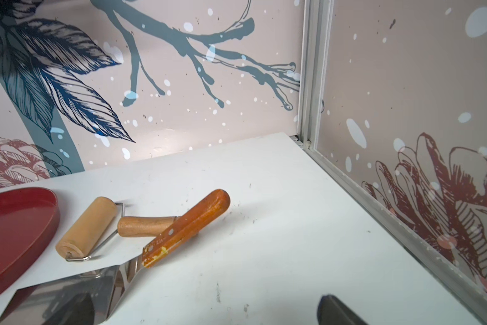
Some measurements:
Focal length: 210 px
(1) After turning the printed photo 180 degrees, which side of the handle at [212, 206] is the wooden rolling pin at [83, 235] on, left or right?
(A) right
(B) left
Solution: (A) right
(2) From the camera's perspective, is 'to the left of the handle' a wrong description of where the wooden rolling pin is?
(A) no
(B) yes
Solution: (A) no
